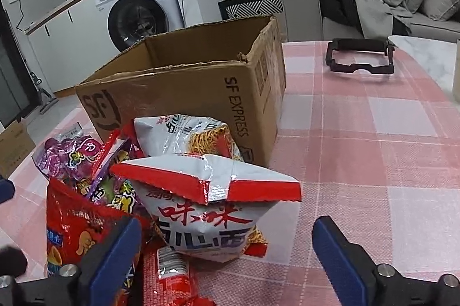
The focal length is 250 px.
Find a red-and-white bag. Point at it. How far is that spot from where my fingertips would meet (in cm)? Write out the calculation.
Where the fingertips would meet: pixel (226, 223), depth: about 12.9 cm
Red-and-white bag: pixel (208, 202), depth: about 12.3 cm
Forward = object depth - fingertip depth = 12.3 - 12.9 = -0.6 cm
Right of the fingertips: about -0.9 cm
Down from the fingertips: about -1.3 cm
Distance = sqrt(forward^2 + right^2 + down^2) = sqrt((-0.6)^2 + (-0.9)^2 + (-1.3)^2) = 1.7 cm
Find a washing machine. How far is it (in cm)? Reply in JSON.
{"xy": [139, 5], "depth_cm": 161.0}
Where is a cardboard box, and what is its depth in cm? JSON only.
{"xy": [224, 70], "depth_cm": 17.6}
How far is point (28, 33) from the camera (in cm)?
212.9
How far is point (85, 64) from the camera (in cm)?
227.7
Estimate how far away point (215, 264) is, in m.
0.177
